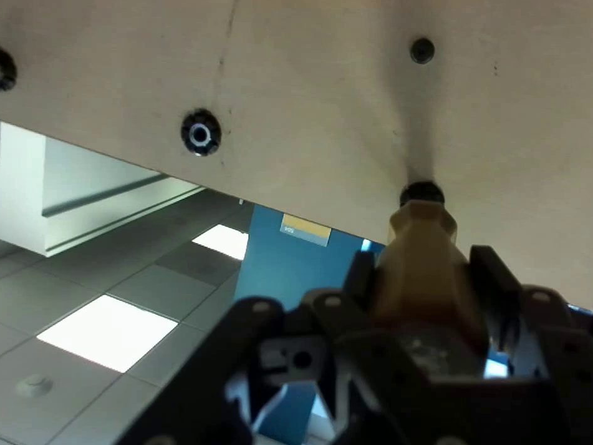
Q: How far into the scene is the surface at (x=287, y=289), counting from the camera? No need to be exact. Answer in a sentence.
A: Measured from the camera, the surface at (x=287, y=289) is 196 centimetres away.
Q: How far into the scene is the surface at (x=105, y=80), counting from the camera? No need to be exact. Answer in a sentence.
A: Measured from the camera, the surface at (x=105, y=80) is 30 centimetres away.
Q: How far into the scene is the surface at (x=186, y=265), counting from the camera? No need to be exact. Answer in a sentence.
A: Measured from the camera, the surface at (x=186, y=265) is 323 centimetres away.
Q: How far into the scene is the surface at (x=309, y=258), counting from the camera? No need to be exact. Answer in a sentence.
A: Measured from the camera, the surface at (x=309, y=258) is 190 centimetres away.
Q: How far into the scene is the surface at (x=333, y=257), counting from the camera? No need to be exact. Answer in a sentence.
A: Measured from the camera, the surface at (x=333, y=257) is 188 centimetres away.
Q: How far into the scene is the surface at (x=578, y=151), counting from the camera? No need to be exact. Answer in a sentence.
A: Measured from the camera, the surface at (x=578, y=151) is 24 centimetres away.
